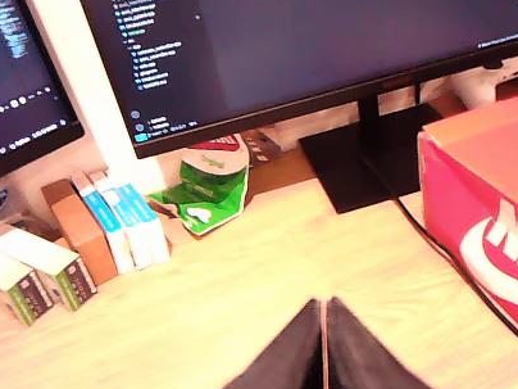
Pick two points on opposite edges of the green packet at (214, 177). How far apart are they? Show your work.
True size ≈ 11.1 cm
Edges: (181, 218), (244, 143)
Size in pixels = √((244 - 181)² + (218 - 143)²) = 98 px
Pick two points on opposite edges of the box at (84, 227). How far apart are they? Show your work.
True size ≈ 3.2 cm
Edges: (67, 239), (95, 221)
Size in pixels = √((95 - 67)² + (239 - 221)²) = 33 px
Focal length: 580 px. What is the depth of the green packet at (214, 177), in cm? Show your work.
Depth = focal length × true size / size in pixels = 580 × 11.1 / 98 = 65.7 cm
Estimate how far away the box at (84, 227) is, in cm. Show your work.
Depth = focal length × true size / size in pixels = 580 × 3.2 / 33 = 56.2 cm
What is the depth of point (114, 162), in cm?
68.7
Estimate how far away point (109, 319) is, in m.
0.55
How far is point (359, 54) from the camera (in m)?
0.58
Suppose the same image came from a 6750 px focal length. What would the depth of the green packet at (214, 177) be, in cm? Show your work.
Depth = focal length × true size / size in pixels = 6750 × 11.1 / 98 = 764.5 cm
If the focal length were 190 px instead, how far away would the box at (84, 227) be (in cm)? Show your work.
Depth = focal length × true size / size in pixels = 190 × 3.2 / 33 = 18.4 cm
